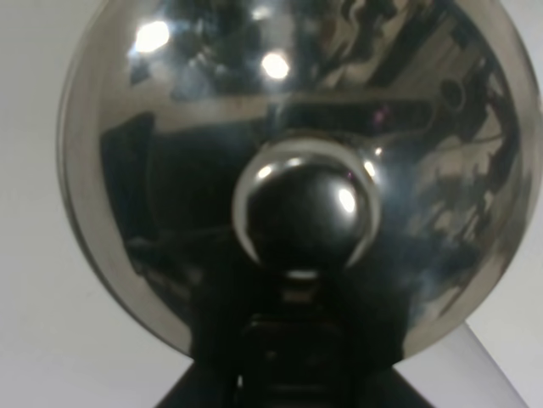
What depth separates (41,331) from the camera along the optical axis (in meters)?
0.34

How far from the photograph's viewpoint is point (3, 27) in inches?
10.58

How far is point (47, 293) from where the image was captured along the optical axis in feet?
1.08

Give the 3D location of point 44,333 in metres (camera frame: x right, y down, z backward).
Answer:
(-0.150, 0.081, -0.336)

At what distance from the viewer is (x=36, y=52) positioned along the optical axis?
10.97 inches

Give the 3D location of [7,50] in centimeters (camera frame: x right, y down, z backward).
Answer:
(-14.0, -8.2, -27.0)

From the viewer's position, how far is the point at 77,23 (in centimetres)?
28.7

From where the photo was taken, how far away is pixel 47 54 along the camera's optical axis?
0.28 meters

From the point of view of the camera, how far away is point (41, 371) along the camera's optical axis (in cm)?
34.3

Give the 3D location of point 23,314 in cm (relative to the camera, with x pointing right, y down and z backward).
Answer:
(-15.9, 6.7, -32.8)

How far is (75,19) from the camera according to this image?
0.29 meters

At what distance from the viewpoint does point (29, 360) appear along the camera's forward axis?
1.111 ft
